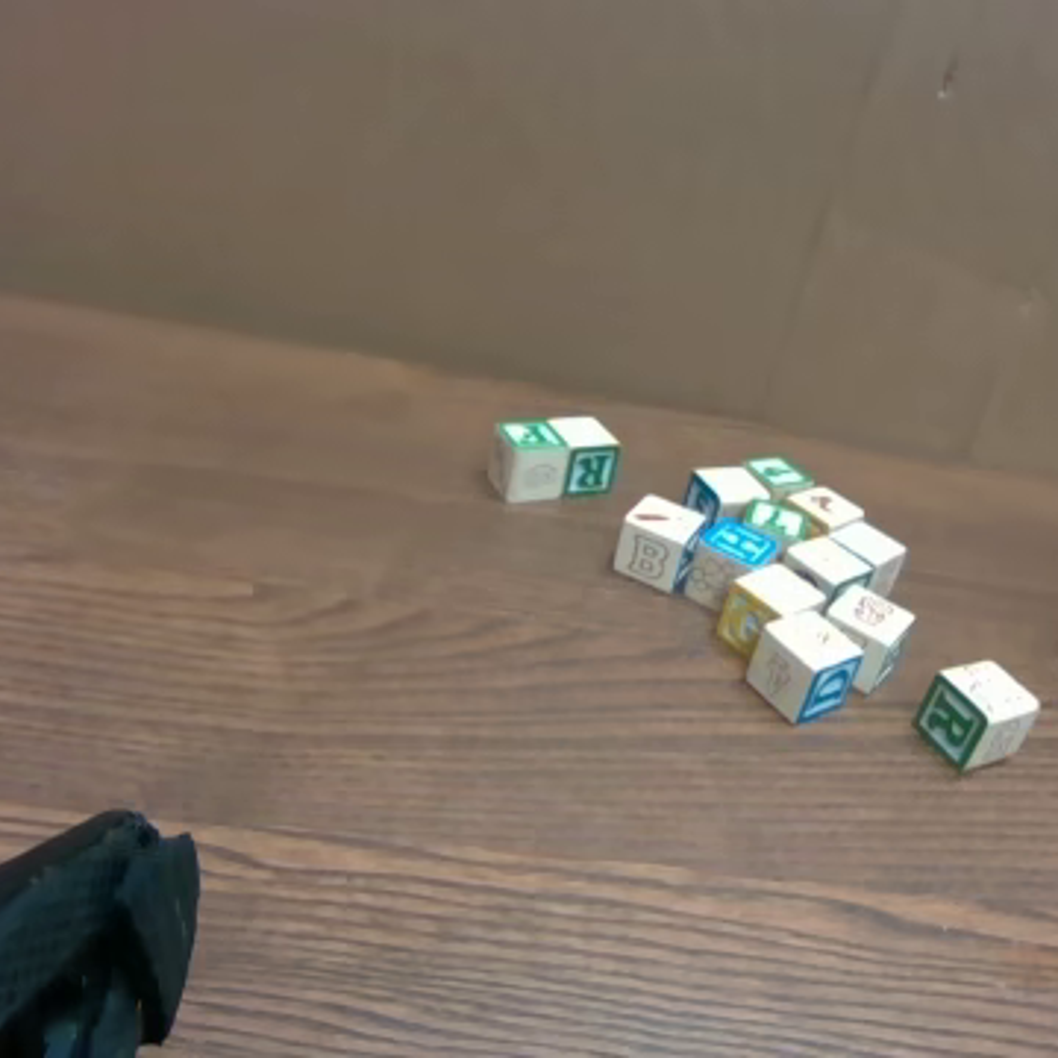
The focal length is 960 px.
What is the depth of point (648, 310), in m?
0.60
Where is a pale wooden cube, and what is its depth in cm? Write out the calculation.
Position in the image: (659, 524)
Endpoints: (643, 584), (670, 503)
Apparent span = √((670 - 643)² + (584 - 503)²) = 85 px
Physical span ≈ 3.9 cm
Depth = focal length × physical span / apparent span = 960 × 3.9 / 85 = 44.0 cm
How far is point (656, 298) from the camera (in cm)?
59.6
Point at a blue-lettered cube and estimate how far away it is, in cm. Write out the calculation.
Position in the image: (730, 553)
Endpoints: (687, 596), (754, 530)
Apparent span = √((754 - 687)² + (596 - 530)²) = 94 px
Physical span ≈ 4.2 cm
Depth = focal length × physical span / apparent span = 960 × 4.2 / 94 = 42.9 cm
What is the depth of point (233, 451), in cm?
46.4
